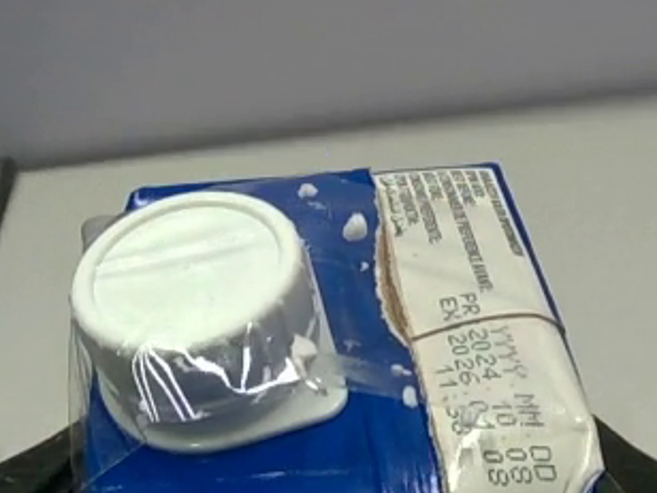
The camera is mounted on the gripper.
Of the point at (478, 479) and the point at (359, 1), the camera is closer to the point at (478, 479).
In terms of distance to the camera, between the point at (641, 419) and the point at (325, 62) the larger belongs to the point at (325, 62).
The segment joining the point at (481, 491) and the point at (600, 220) has a length of 0.359 m.
Measured from the camera, the point at (481, 491) is 0.082 m away.
The depth of the point at (476, 62) is 0.487 m.
